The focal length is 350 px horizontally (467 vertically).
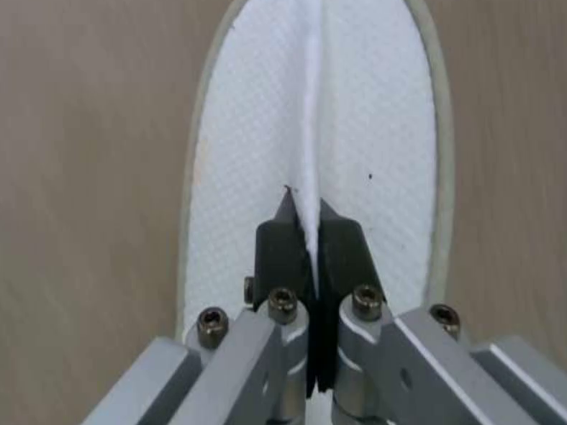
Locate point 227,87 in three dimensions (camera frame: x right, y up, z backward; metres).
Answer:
(-0.028, 0.045, -0.168)

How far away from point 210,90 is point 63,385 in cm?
11.7

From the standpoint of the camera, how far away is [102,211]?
0.525ft

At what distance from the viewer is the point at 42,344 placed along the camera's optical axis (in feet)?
0.466

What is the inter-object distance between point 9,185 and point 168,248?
0.286 feet

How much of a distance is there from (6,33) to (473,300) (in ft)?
0.874

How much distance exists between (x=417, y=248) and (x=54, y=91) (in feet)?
0.631

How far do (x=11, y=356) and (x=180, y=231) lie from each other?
79 millimetres

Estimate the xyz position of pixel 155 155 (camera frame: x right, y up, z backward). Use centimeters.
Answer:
(-6.3, 2.1, -16.9)

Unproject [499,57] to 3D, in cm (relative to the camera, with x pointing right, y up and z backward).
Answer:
(10.9, 5.9, -18.1)

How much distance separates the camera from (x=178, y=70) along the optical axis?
0.184 meters

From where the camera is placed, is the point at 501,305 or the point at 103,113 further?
the point at 103,113

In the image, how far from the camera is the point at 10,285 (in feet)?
0.492

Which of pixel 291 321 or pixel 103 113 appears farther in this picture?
pixel 103 113

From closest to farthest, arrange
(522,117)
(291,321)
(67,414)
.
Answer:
(291,321) < (67,414) < (522,117)

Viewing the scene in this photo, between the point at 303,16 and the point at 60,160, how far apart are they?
0.426ft

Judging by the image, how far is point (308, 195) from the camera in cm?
12.6

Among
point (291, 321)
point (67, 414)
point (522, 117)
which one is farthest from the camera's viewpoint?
point (522, 117)

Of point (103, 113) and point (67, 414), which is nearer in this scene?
point (67, 414)

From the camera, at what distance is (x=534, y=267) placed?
0.147 m

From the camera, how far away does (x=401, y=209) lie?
0.149m

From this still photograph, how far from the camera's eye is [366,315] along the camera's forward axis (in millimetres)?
91

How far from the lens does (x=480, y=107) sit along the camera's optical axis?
17.2 cm
